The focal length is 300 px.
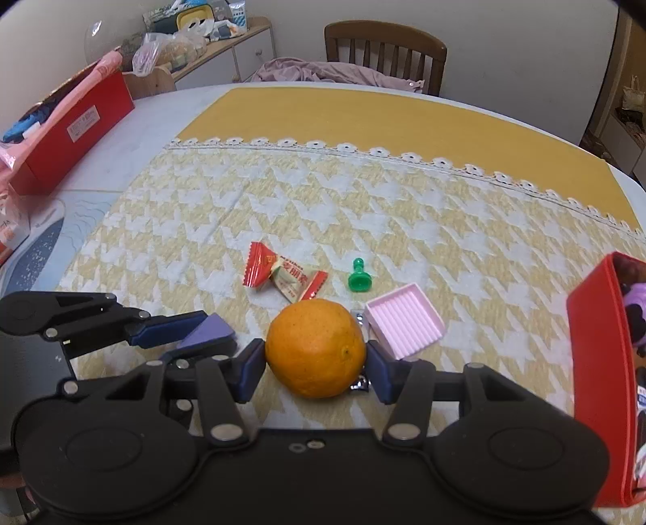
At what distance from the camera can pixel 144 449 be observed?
0.045 metres

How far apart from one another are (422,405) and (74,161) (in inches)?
24.81

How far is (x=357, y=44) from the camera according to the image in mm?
811

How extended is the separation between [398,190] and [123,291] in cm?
26.7

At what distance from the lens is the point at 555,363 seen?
0.164 m

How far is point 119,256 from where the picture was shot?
0.822ft

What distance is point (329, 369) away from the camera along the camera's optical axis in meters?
0.123

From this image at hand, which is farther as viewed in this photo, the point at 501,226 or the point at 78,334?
the point at 501,226

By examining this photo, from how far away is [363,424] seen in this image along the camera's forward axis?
0.162 m

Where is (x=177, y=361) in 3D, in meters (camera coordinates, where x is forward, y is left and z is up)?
(0.143, 0.074, -0.045)

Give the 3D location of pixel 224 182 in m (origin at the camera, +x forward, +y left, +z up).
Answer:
(0.290, 0.095, 0.096)

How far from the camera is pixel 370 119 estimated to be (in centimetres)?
34.1

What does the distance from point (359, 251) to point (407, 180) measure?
0.333 ft

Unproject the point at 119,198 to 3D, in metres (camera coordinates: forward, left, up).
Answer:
(0.304, 0.243, 0.096)

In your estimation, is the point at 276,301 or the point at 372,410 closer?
the point at 372,410

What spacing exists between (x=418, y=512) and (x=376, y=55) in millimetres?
1139

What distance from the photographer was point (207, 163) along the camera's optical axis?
317 mm

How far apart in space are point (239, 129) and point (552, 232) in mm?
386

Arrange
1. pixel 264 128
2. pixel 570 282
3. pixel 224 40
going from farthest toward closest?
pixel 224 40 → pixel 264 128 → pixel 570 282

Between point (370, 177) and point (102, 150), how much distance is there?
474 mm

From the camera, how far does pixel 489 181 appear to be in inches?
10.48

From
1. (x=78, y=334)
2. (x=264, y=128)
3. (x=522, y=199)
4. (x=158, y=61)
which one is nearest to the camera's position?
(x=78, y=334)

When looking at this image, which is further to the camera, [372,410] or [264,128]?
[264,128]
